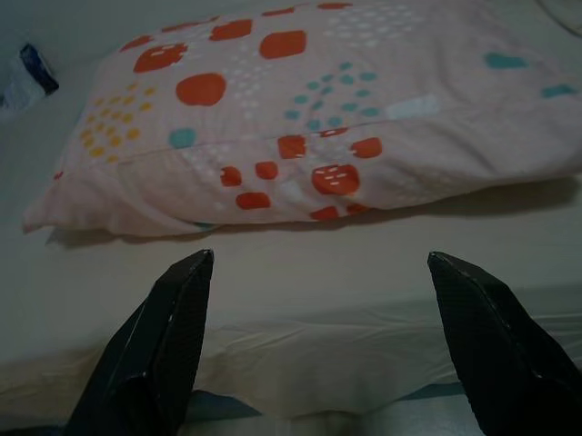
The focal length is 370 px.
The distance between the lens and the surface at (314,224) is 44.1cm.
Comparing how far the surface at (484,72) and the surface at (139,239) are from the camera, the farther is the surface at (139,239).
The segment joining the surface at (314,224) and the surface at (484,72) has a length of 23.8cm.
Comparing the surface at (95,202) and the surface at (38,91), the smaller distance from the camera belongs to the surface at (95,202).
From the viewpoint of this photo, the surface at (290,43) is 45.2cm away.
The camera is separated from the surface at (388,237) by 41.7cm.
